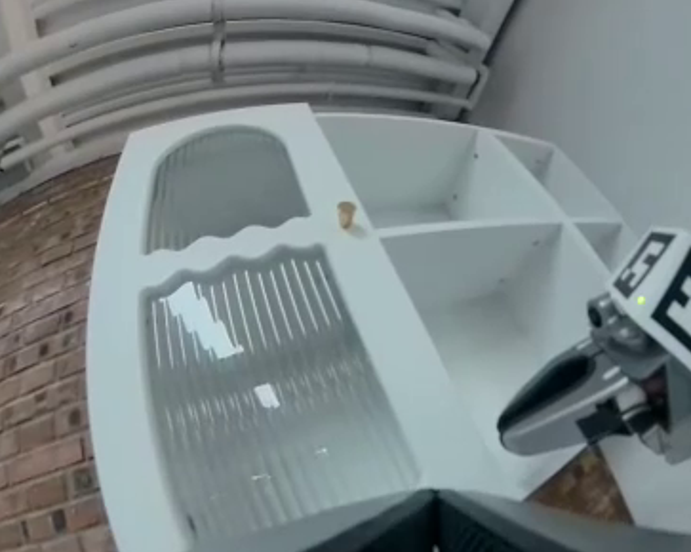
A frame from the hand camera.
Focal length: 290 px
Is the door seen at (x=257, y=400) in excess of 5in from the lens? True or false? True
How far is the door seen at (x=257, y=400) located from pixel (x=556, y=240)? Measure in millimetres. 578
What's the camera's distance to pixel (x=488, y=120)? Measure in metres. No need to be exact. 1.33
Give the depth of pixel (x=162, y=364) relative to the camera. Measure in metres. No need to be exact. 0.24
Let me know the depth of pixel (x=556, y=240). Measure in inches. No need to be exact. 19
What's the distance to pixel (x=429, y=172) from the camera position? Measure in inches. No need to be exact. 28
